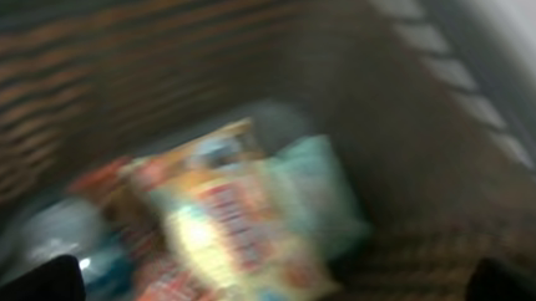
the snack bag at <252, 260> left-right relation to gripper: left
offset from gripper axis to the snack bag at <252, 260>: left: 0.019 meters and down: 0.197 meters
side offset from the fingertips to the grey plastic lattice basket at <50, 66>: left: 0.142 meters
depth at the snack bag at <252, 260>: 0.378 meters
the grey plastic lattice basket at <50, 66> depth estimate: 0.257 meters
